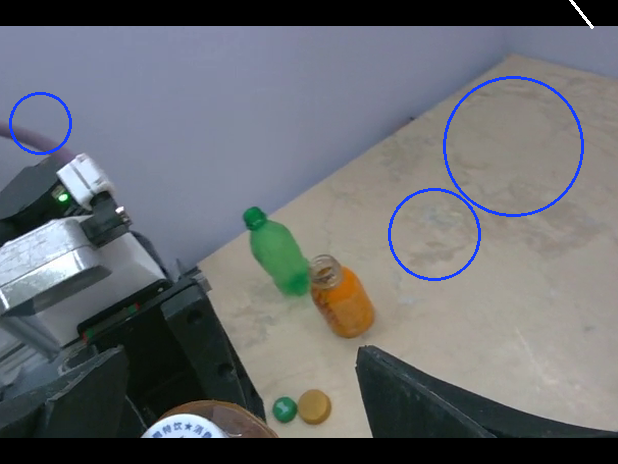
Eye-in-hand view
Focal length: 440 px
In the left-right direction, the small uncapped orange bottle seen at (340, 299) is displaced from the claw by 113 mm to the right.
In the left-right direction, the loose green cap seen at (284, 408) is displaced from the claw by 47 mm to the right.
